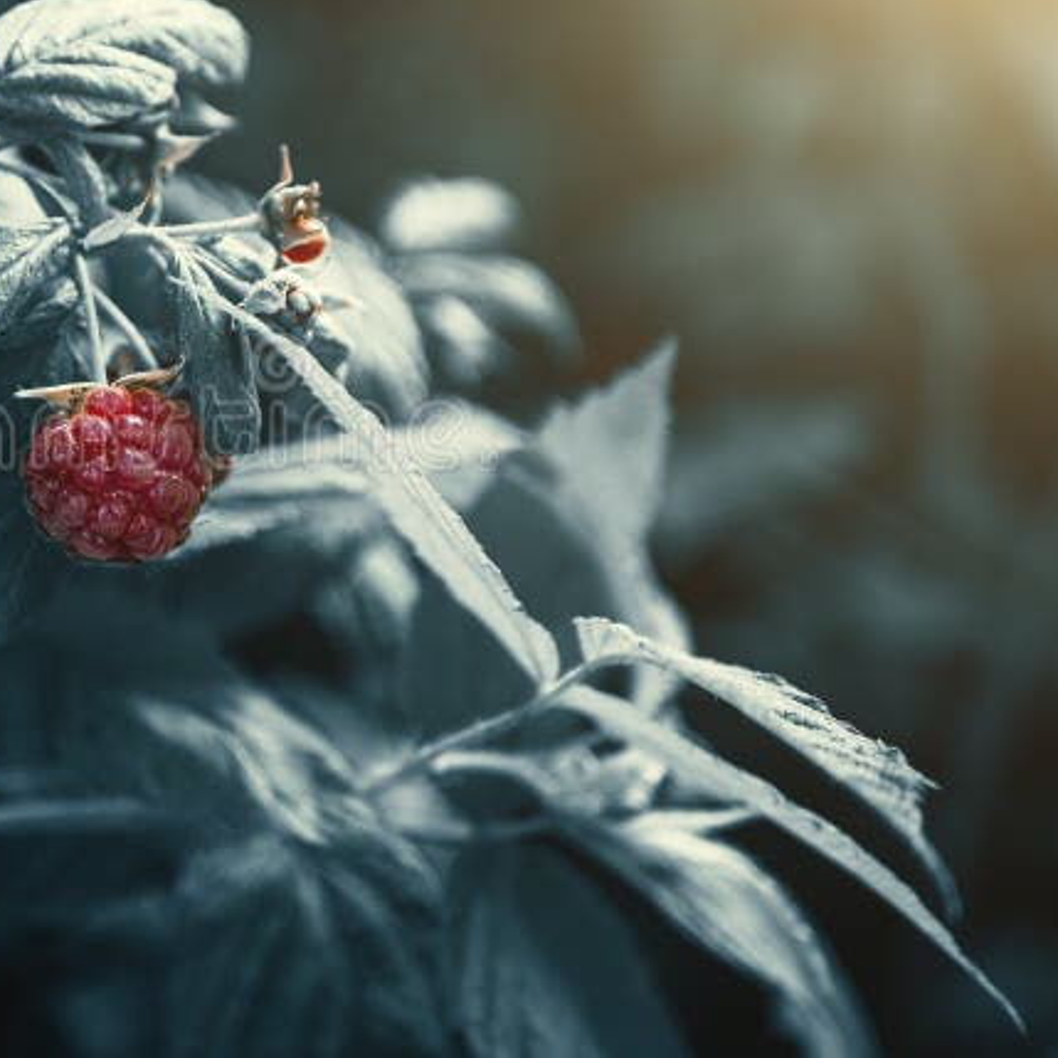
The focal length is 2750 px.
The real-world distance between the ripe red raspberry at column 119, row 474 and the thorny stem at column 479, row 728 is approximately 6 centimeters.
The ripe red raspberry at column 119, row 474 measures 2 centimeters across.
